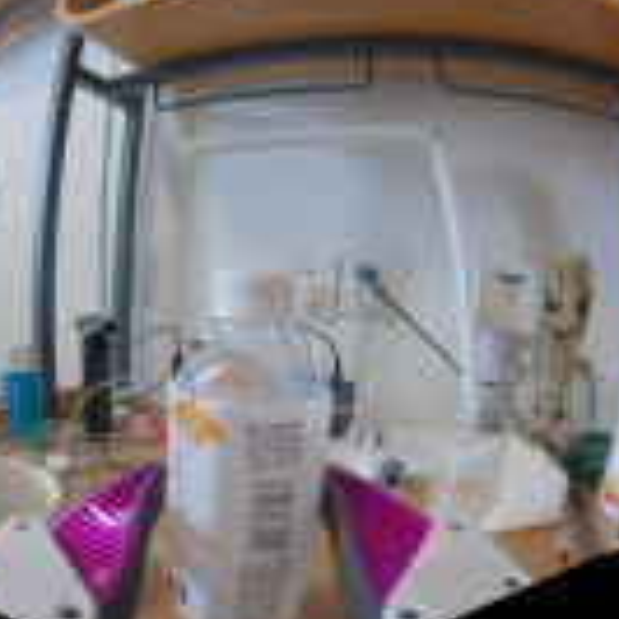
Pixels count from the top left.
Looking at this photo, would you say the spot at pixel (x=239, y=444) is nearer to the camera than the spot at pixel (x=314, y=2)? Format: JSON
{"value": true}

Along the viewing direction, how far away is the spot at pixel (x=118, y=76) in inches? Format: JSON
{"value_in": 18.4}

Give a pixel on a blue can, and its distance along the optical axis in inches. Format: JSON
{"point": [25, 393], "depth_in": 13.9}

